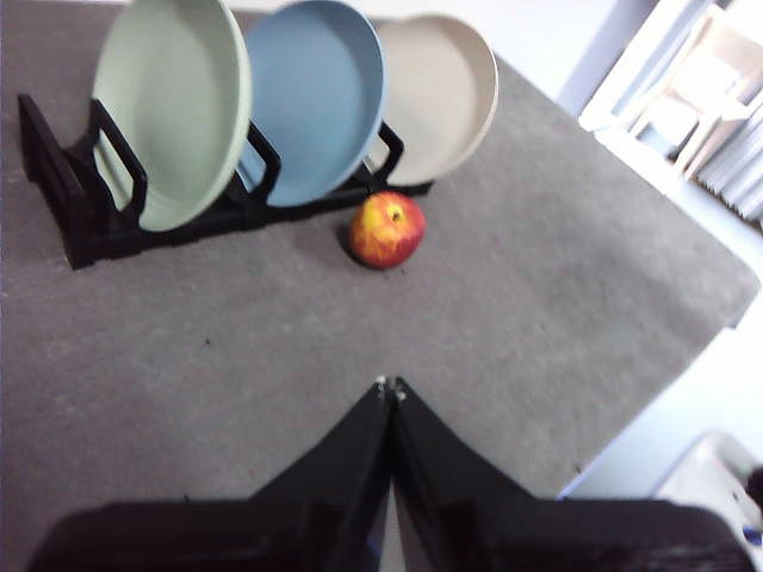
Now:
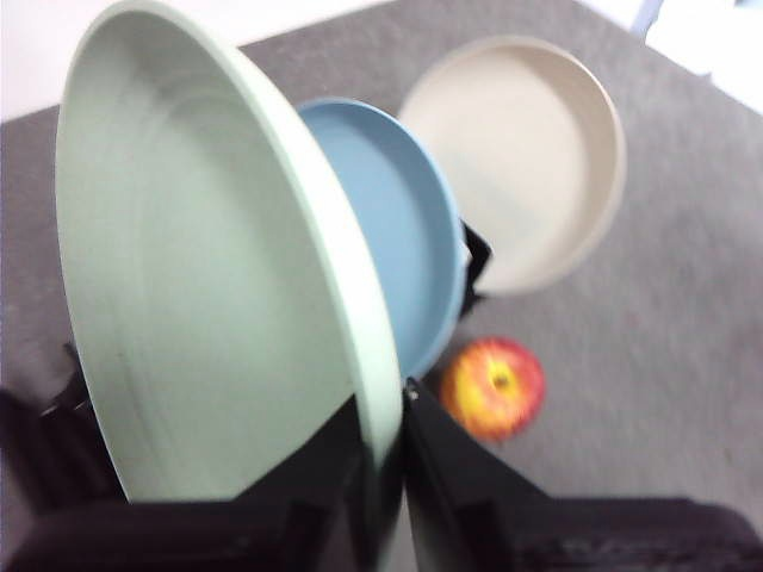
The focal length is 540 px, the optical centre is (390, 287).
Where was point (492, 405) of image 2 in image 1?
[386, 226]
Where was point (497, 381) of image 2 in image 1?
[393, 214]
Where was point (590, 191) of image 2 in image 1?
[477, 117]
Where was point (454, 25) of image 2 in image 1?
hidden
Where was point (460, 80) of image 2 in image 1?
[403, 35]
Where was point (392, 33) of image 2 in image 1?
hidden
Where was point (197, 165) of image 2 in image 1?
out of view
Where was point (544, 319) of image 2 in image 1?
[433, 221]
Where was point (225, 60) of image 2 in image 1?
out of view
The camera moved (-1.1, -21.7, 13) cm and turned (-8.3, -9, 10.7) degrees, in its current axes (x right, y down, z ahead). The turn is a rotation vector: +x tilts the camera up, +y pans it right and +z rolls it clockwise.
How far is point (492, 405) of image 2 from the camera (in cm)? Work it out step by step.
In image 1: (386, 226)
Lens distortion: small
Without the rotation = (386, 226) rotated by (8.3, 9, -10.7) degrees = (453, 138)
Parallax in y = 138 - 405 = -267 px
Pixels from centre = 138 - 287 = -149 px
Depth = (focal length × move down - pixels from centre × move ahead) / parallax = (540 × (-21.7) - (-149) × 13) / (-267) = (-11718 - (-1937)) / (-267) = -9781 / (-267) = 36.6 cm
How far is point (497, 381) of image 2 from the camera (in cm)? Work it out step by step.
In image 1: (393, 214)
Lens distortion: small
Without the rotation = (393, 214) rotated by (8.3, 9, -10.7) degrees = (458, 124)
Parallax in y = 124 - 381 = -257 px
Pixels from centre = 124 - 287 = -163 px
Depth = (focal length × move down - pixels from centre × move ahead) / parallax = (540 × (-21.7) - (-163) × 13) / (-257) = (-11718 - (-2119)) / (-257) = -9599 / (-257) = 37.4 cm
